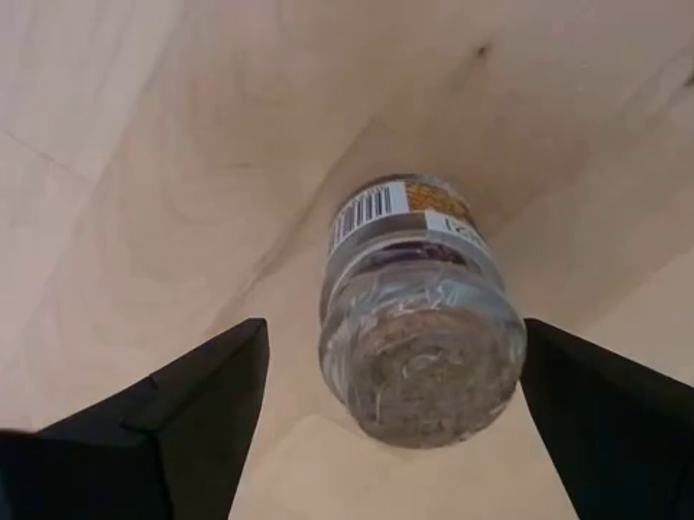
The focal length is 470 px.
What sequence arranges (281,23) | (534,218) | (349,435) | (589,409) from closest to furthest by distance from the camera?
(589,409), (281,23), (534,218), (349,435)

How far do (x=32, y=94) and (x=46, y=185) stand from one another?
0.02 meters

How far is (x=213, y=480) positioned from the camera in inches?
2.97

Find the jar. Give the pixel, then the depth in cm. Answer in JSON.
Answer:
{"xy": [420, 321], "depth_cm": 7.4}

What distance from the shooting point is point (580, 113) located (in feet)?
0.37

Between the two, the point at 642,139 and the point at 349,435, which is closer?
the point at 642,139

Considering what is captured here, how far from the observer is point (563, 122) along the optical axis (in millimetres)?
114

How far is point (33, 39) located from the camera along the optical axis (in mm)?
106

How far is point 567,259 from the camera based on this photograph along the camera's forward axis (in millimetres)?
133

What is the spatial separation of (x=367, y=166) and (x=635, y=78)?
66mm

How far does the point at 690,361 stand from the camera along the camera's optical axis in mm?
152

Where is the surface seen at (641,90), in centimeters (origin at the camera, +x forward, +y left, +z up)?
(11.0, -6.9, 4.0)

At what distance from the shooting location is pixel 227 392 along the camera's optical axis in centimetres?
8.0

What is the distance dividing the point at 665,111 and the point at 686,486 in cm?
9.0

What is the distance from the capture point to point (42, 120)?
115 mm

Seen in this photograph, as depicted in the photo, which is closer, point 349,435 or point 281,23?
point 281,23

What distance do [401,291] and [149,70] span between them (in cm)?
8.0

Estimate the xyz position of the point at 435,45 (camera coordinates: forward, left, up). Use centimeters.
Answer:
(10.5, -2.0, 4.8)
